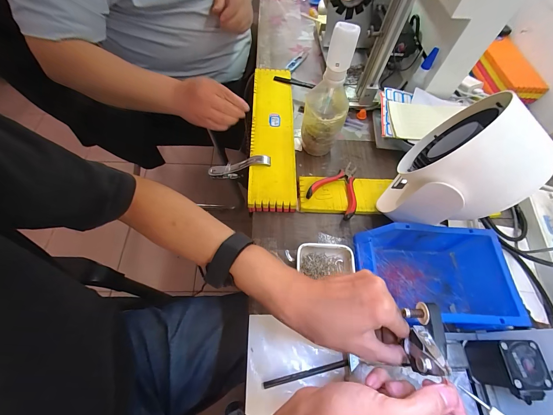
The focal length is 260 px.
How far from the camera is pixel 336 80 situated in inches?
14.94

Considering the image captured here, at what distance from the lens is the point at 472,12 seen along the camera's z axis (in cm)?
38.5

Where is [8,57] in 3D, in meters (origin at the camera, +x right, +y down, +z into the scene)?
(-0.564, -0.317, 0.548)

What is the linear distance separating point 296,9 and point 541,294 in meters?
0.931

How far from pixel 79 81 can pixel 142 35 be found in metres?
0.187

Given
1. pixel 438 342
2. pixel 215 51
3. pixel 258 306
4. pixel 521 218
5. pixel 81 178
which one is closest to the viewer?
pixel 438 342

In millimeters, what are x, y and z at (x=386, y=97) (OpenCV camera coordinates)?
(218, -218, 510)

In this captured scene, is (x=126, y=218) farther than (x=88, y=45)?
No

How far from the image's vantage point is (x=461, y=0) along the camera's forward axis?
1.226ft

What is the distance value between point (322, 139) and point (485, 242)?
11.22 inches

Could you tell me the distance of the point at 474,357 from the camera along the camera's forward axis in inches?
11.82

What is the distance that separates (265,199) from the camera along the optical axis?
422 millimetres

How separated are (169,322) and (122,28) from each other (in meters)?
0.602

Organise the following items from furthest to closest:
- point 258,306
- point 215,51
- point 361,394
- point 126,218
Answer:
point 215,51
point 258,306
point 126,218
point 361,394

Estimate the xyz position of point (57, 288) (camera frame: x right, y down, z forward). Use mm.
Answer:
(-221, 82, 267)

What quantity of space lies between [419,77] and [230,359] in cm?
63.1

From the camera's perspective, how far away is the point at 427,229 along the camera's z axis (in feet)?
1.149

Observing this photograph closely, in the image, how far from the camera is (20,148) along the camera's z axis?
238mm

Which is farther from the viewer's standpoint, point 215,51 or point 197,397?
point 215,51

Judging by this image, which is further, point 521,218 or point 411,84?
point 411,84

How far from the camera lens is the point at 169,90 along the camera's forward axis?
1.493 feet

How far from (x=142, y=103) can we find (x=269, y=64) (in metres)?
0.343

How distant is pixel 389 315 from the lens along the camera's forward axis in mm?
229
